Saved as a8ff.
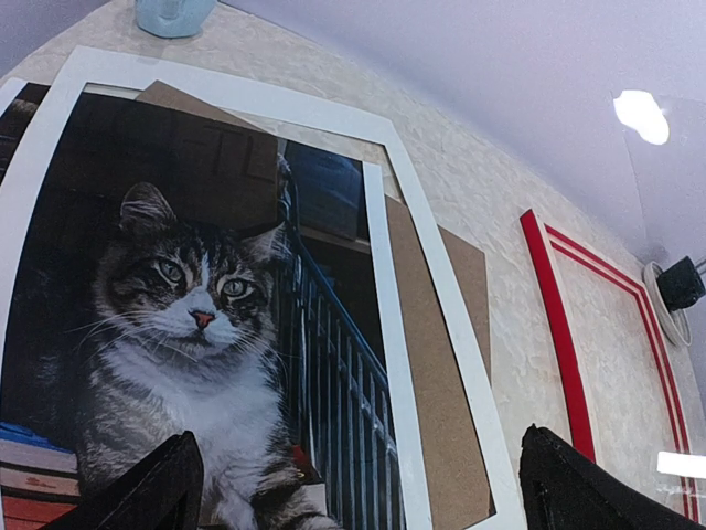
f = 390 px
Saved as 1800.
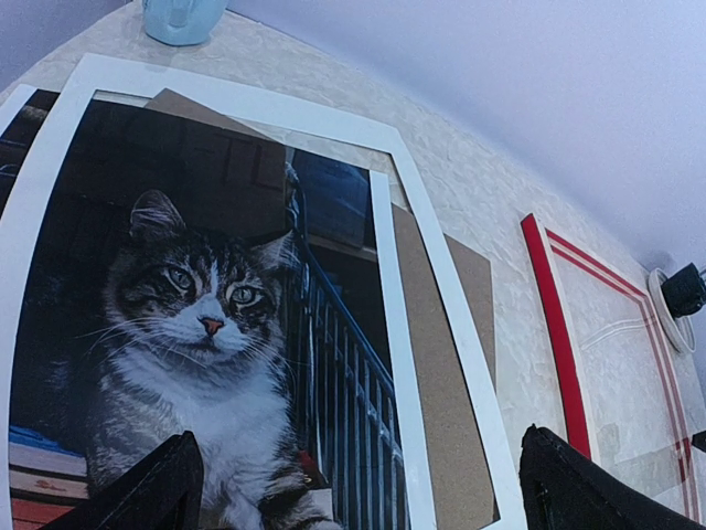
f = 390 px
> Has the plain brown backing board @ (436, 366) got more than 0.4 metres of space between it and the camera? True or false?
False
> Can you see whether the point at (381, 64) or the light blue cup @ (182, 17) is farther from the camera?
The point at (381, 64), by depth.
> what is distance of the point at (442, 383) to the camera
Estimated at 0.231 metres.
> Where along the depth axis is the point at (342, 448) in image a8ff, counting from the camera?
Its depth is about 0.178 metres.
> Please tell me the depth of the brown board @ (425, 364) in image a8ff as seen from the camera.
Close to 0.231 metres.
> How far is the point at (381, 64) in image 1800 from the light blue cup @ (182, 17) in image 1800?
~0.260 metres
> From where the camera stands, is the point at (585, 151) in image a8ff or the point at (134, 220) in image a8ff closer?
It looks like the point at (134, 220) in image a8ff is nearer.
